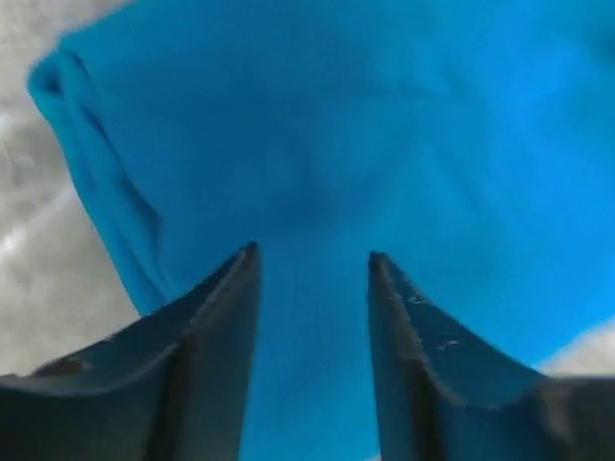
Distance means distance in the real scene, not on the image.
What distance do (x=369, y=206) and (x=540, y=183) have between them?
83 millimetres

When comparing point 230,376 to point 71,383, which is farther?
point 230,376

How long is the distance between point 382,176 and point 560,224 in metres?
0.09

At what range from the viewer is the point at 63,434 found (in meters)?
0.05

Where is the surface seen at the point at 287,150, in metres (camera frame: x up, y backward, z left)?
(0.025, -0.185, 0.006)

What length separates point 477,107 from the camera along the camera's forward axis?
21.3cm

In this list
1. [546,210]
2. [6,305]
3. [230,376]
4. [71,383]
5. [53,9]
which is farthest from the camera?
[546,210]

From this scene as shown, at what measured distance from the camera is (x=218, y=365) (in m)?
0.10

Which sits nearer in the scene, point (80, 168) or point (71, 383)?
point (71, 383)

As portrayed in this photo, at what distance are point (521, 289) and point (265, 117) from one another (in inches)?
5.23

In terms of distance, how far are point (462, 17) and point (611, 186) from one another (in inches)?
4.49

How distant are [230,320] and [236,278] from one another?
0.01 meters

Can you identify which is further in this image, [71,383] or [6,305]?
[6,305]

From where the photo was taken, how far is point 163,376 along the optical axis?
0.07 metres

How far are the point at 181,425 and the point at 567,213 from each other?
0.21 metres

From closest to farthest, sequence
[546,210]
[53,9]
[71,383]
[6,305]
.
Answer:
[71,383] < [53,9] < [6,305] < [546,210]

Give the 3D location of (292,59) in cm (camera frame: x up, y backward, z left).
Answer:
(5.2, -17.6, 0.4)

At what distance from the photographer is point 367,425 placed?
0.22 m

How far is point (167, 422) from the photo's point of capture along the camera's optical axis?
7.4 cm

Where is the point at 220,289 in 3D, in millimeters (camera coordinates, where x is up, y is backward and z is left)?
(-11, -113, 16)

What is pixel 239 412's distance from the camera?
0.12m

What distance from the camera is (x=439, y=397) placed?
6.3cm

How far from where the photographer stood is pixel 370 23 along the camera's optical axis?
7.25 inches
